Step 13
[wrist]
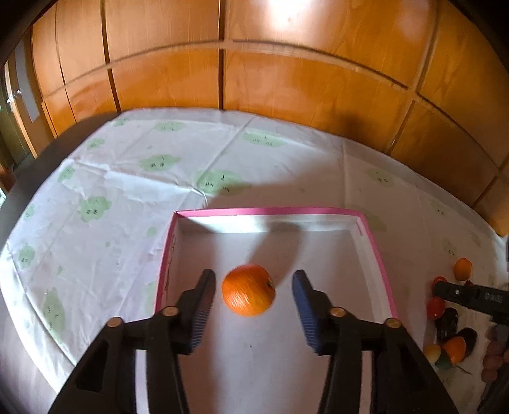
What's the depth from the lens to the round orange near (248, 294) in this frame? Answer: 10.7 centimetres
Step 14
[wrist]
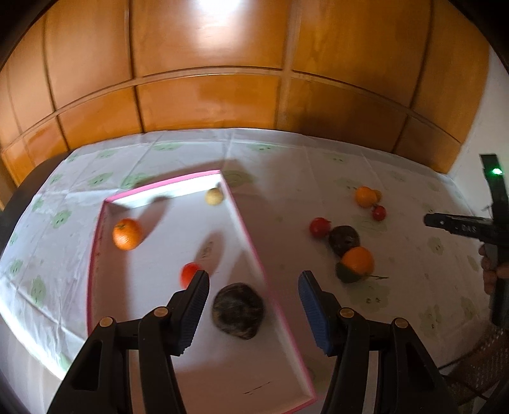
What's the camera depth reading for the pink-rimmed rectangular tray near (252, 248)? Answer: 19.1 centimetres
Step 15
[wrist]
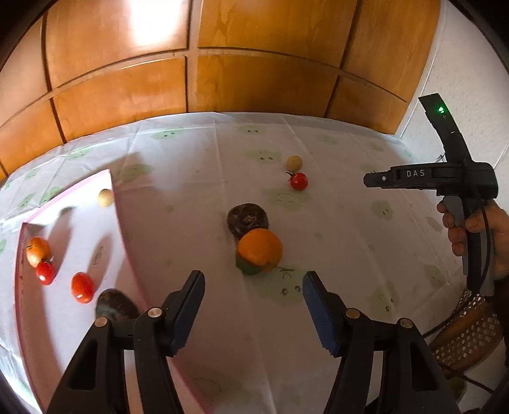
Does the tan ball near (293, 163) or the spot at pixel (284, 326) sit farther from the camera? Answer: the tan ball near (293, 163)
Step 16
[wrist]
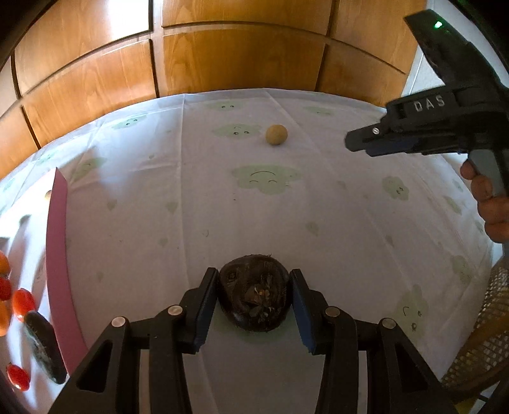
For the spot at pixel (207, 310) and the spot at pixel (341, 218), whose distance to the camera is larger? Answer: the spot at pixel (341, 218)
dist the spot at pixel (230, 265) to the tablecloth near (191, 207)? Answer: 7.0 centimetres
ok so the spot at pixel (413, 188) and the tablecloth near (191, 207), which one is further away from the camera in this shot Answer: the spot at pixel (413, 188)
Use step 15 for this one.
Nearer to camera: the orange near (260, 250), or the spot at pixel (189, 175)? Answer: the orange near (260, 250)
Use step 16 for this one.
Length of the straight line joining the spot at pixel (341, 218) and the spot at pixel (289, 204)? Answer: 4.9 centimetres
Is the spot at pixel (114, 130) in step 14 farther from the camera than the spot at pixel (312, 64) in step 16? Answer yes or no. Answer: yes
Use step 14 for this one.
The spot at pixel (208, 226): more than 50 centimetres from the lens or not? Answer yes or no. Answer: no
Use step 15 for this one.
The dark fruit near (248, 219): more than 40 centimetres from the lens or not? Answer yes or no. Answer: no
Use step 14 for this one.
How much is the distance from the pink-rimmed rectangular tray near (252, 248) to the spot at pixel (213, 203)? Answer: 9.7 centimetres
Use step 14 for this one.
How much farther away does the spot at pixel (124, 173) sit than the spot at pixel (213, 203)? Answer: 5.6 centimetres
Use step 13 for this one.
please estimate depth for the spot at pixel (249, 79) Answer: 31.3 centimetres
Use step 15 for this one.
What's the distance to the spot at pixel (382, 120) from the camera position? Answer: 51.7 centimetres
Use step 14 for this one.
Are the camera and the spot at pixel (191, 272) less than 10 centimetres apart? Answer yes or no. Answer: no
